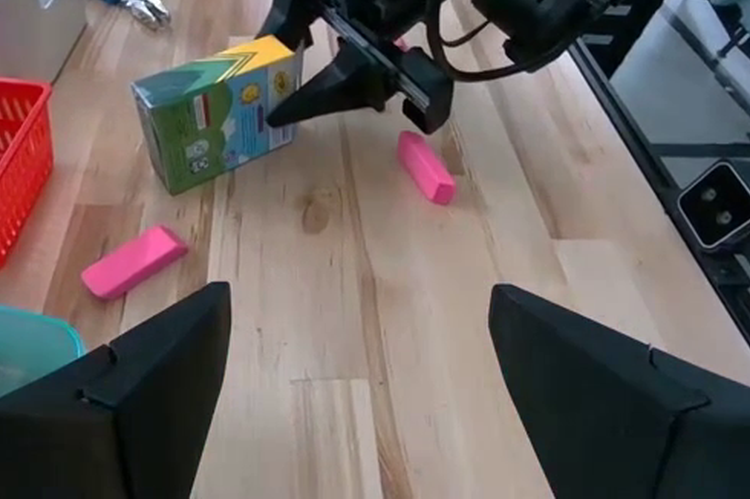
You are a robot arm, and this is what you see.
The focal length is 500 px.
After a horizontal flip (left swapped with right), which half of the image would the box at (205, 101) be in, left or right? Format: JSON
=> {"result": "right"}
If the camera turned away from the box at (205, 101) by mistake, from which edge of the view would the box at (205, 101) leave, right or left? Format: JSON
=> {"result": "left"}
